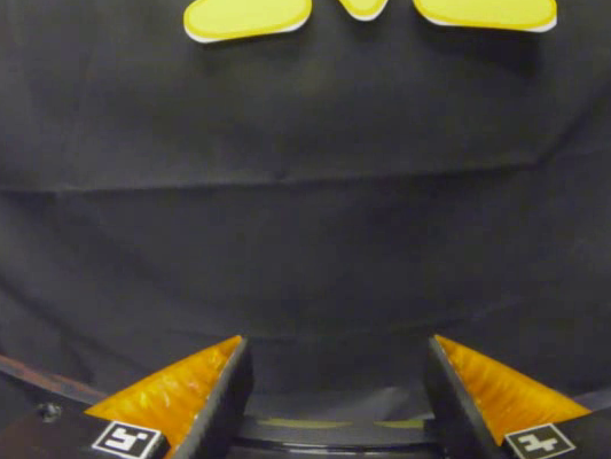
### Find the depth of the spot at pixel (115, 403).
0.093 meters

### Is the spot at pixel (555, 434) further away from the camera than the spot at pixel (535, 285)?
Nope

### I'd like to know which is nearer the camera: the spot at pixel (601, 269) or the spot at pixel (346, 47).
The spot at pixel (346, 47)

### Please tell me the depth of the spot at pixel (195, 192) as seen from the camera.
0.407 meters

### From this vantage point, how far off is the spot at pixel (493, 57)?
0.297 meters

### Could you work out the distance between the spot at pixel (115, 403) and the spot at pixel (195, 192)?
0.340 meters

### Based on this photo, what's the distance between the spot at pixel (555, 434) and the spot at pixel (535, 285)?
0.566 meters

